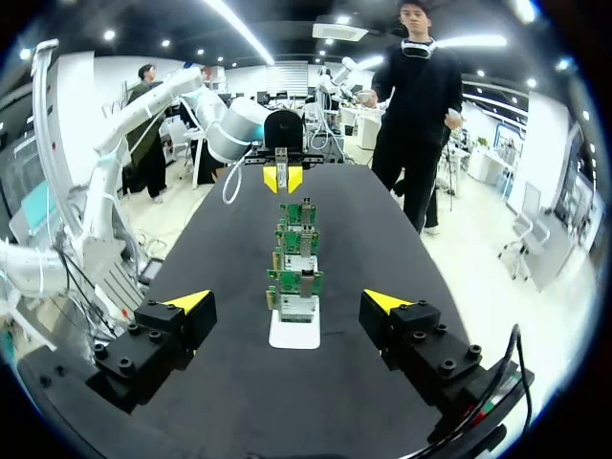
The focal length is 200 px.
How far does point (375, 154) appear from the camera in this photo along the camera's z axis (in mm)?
1153

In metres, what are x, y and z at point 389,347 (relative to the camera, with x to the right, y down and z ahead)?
(0.041, 0.054, 0.069)

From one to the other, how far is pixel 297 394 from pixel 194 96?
2.889ft

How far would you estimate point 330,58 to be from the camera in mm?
4576

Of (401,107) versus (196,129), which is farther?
(196,129)

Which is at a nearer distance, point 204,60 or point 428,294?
point 428,294

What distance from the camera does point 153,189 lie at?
2.32 metres

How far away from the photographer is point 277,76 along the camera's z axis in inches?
198.08

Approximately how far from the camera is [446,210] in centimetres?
203.1

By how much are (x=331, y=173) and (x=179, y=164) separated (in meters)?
3.60

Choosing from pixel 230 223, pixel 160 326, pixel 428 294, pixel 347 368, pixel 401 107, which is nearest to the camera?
pixel 160 326

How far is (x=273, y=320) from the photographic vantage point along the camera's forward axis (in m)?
0.32

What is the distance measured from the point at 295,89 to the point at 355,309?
21.147ft

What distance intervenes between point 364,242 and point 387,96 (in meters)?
0.88

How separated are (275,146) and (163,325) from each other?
13.00 inches

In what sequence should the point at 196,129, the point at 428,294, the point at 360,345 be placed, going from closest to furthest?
the point at 360,345
the point at 428,294
the point at 196,129

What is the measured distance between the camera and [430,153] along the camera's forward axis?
876 mm

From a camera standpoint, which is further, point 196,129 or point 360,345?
point 196,129

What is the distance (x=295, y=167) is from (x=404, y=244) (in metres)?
0.36

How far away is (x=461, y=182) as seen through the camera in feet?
9.39

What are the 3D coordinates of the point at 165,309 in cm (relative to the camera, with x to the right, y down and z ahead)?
(-5.6, 3.8, 7.0)

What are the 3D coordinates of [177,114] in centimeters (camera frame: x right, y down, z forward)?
(-233.6, -217.7, 310.7)

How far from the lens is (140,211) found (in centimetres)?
208.4
